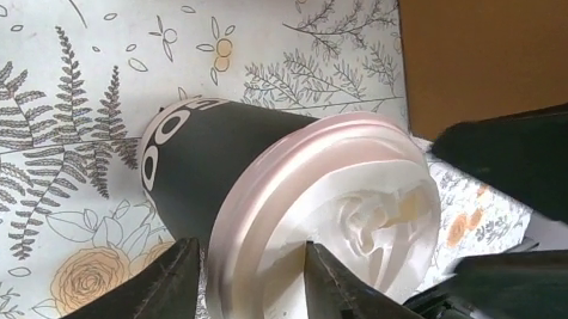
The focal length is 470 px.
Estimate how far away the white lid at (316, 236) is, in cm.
15.4
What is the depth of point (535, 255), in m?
0.12
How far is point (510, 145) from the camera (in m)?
0.17
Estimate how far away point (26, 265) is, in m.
0.21
